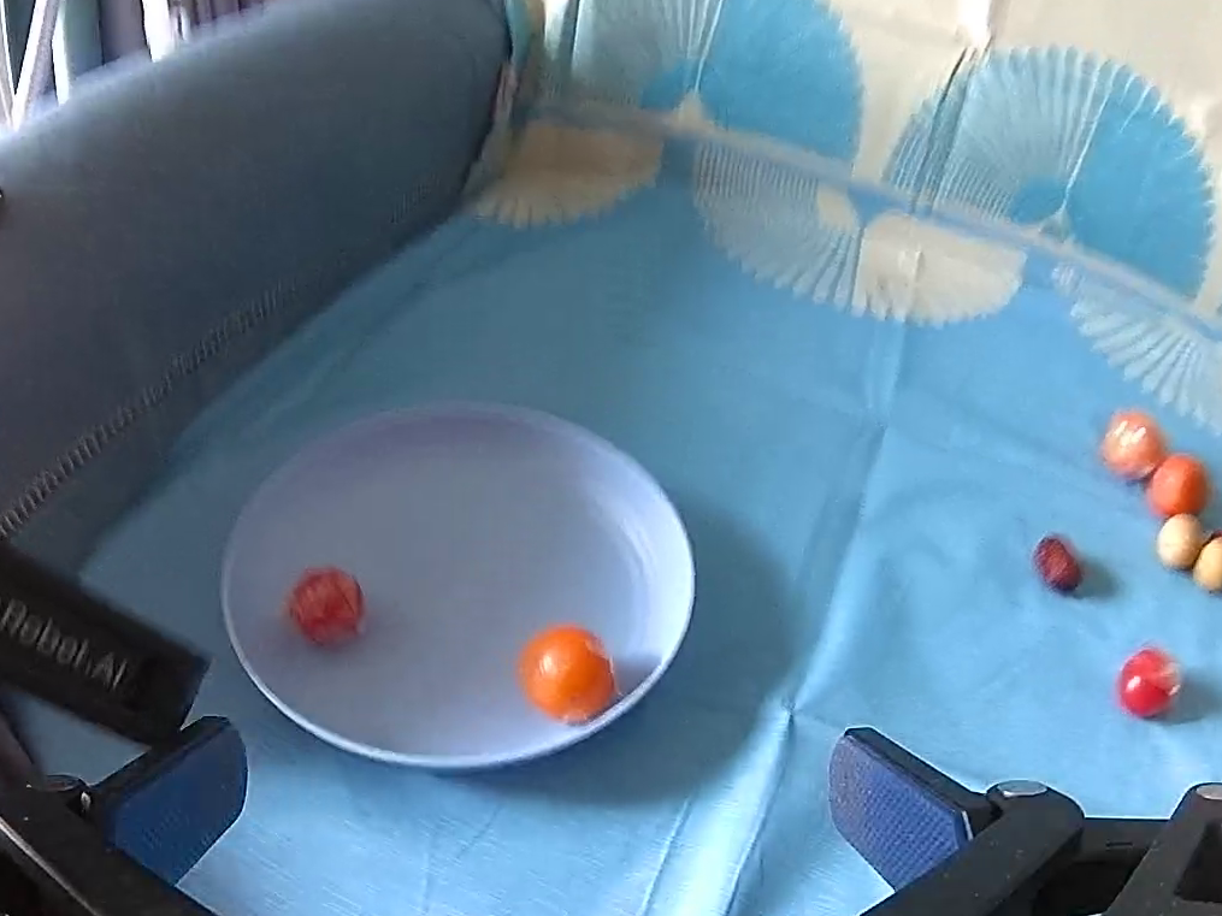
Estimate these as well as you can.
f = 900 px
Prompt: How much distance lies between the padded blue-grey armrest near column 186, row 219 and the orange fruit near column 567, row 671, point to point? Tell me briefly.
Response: Looks like 0.312 metres.

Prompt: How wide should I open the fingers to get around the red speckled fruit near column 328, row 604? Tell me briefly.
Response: Looks like 0.033 metres.

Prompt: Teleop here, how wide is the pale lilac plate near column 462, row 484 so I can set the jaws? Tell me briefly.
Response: Looks like 0.200 metres.

